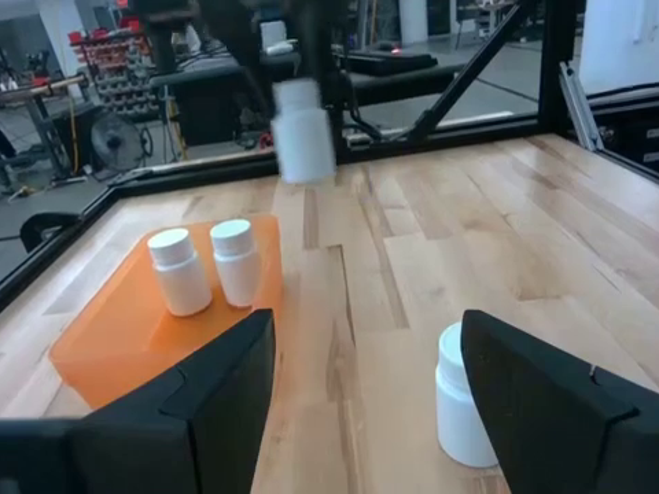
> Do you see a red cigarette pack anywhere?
no
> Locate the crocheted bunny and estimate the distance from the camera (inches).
This photo doesn't show any crocheted bunny.
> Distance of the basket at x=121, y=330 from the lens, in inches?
13.2 inches
